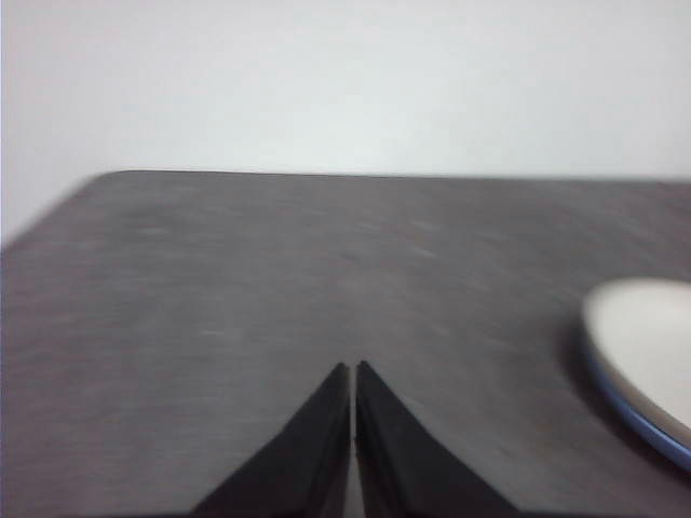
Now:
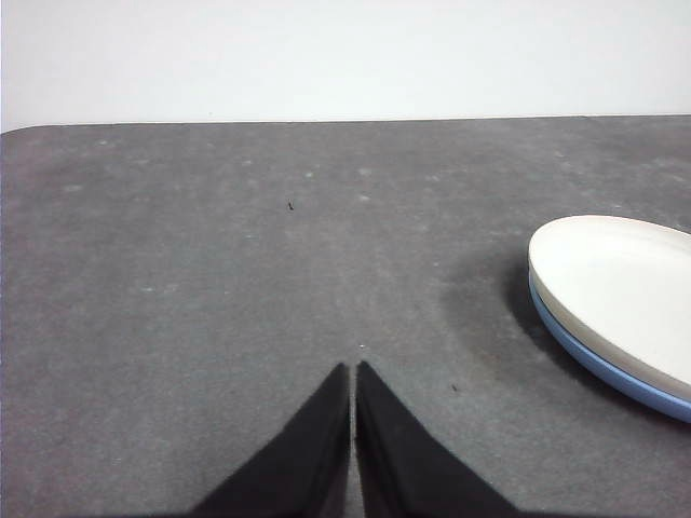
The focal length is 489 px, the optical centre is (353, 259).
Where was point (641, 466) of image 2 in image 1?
out of view
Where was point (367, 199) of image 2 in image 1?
[425, 253]
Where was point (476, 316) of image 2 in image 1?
[531, 380]
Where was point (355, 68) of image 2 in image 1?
[421, 128]
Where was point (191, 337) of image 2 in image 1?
[246, 377]
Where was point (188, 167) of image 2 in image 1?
[257, 216]
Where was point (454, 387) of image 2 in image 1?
[504, 451]
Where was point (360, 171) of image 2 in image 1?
[420, 225]
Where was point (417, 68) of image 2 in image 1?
[481, 128]
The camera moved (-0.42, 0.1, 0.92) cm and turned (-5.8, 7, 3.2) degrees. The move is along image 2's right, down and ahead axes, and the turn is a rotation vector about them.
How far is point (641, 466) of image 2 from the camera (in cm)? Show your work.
In image 1: out of view, so can't triangulate
Depth by eye ≈ 24.5 cm
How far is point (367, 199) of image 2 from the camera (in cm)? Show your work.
In image 1: (425, 253)
Lens distortion: small
Corrected for the turn = (425, 253) rotated by (5.8, -7, -3.2) degrees = (363, 201)
Shift in x = 363 - 367 = -4 px, too small to triangulate
Depth by eye ≈ 50.0 cm
